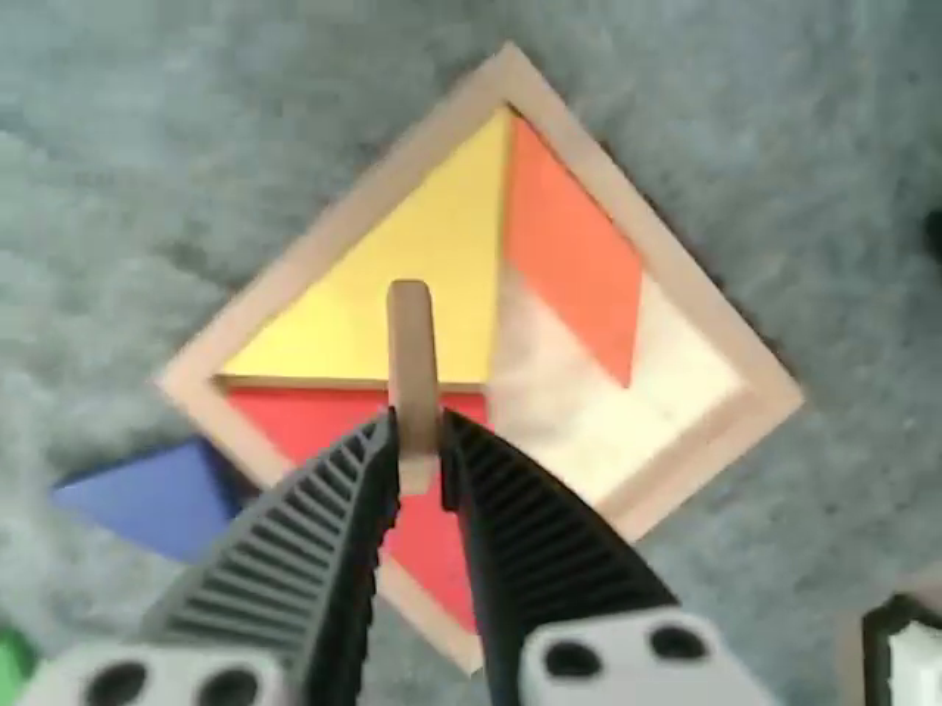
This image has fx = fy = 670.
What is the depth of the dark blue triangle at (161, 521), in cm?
17.4
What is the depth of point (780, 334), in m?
0.179
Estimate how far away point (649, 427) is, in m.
0.180
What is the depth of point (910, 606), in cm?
19.8
